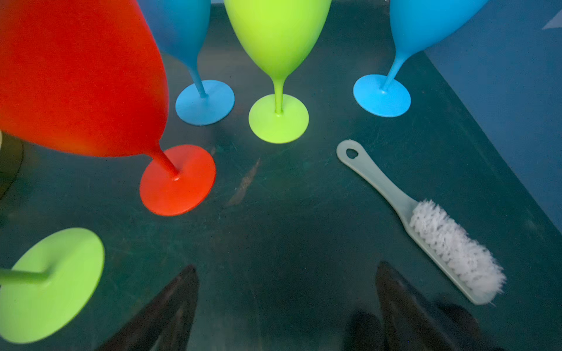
Is the spot at pixel (142, 268) or is the spot at pixel (502, 172) the farther one from the camera?
Answer: The spot at pixel (502, 172)
Tell me the distance from the viewpoint to the spot at pixel (128, 185).
Answer: 19.8 centimeters
The spot at pixel (73, 263) — depth?
Answer: 16.3 centimeters
Estimate depth: the spot at pixel (514, 94).
Answer: 25.0 centimeters
